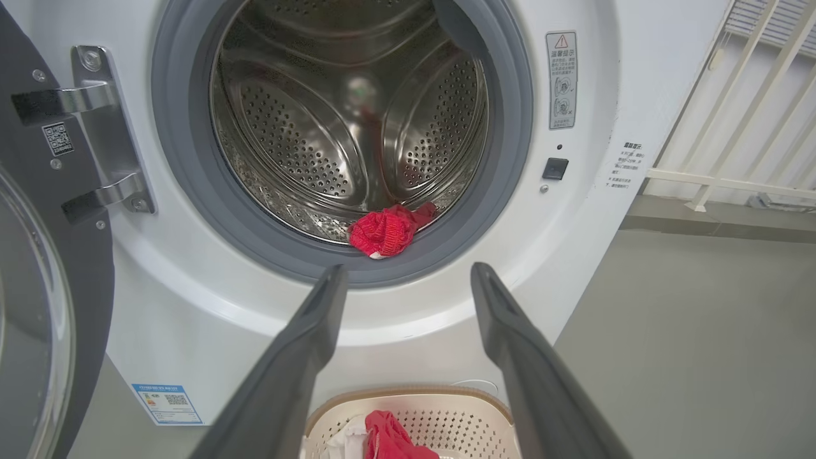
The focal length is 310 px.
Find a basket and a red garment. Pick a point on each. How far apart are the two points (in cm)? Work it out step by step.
Basket: at (459, 408), depth ≈ 47.0 cm
Red garment: at (386, 233), depth ≈ 39.3 cm
Difference across the image ≈ 28.4 cm
Depth difference = 47.0 - 39.3 = 7.7 cm
Distance = √(difference across the image² + depth difference²) = √(28.4² + 7.7²) = 29.4 cm
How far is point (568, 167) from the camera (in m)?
0.320
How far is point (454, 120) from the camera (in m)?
0.604
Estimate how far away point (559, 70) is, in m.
0.267
